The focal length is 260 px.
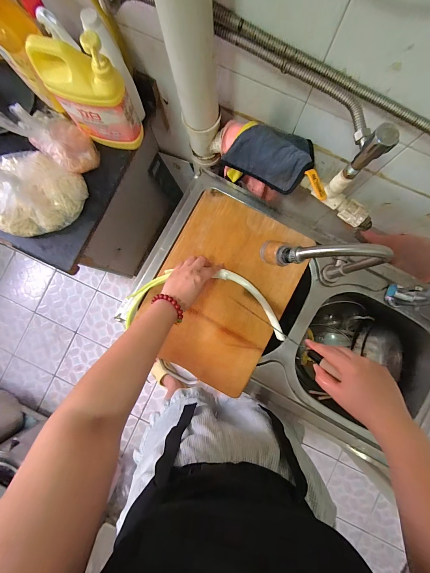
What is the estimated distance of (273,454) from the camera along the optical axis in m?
0.412

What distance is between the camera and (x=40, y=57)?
436mm

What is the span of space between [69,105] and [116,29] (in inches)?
6.99

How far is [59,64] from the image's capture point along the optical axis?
1.428 feet

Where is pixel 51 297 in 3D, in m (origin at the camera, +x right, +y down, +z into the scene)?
(-0.876, 0.060, 1.392)

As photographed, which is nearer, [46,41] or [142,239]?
[46,41]

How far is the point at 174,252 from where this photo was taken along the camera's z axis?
1.935 feet

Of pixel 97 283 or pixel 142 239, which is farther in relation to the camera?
pixel 97 283

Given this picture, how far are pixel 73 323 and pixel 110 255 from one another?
0.630m

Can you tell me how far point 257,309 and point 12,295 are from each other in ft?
4.651

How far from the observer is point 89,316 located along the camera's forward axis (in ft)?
4.505

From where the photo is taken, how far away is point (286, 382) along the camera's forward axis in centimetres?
59.8

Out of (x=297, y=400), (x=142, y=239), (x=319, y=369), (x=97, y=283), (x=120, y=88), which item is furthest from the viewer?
(x=97, y=283)

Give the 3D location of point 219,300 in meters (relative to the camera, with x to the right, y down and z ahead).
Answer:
(0.010, 0.032, 0.569)

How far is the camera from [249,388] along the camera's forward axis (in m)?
0.664

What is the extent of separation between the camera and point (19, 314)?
1365mm

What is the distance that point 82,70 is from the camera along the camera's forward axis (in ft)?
1.421

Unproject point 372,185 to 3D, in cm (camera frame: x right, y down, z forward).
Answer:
(37.0, -23.6, 60.8)

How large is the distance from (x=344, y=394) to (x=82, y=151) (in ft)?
2.294

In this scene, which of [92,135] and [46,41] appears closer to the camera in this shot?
[46,41]

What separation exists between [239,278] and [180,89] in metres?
0.366

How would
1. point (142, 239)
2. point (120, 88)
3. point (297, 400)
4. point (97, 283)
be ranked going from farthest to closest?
point (97, 283) > point (142, 239) > point (297, 400) > point (120, 88)

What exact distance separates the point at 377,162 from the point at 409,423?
1.617 ft
